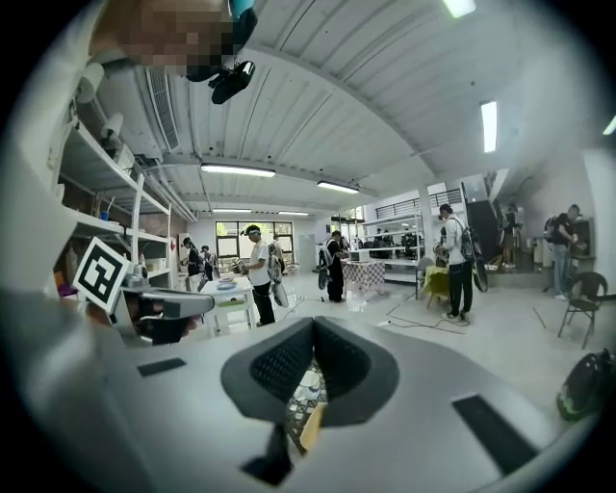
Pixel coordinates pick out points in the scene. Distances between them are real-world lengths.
[INFO] point x=384, y=304 to point x=295, y=227 dist: 3.79 m
[INFO] distance from camera to point x=432, y=311: 1.84 m
[INFO] closer to camera (point x=276, y=141 vs point x=384, y=304): point x=276, y=141
[INFO] farther target (point x=385, y=123, point x=295, y=227): point x=295, y=227
[INFO] point x=219, y=185 vs point x=243, y=122 closest: point x=243, y=122
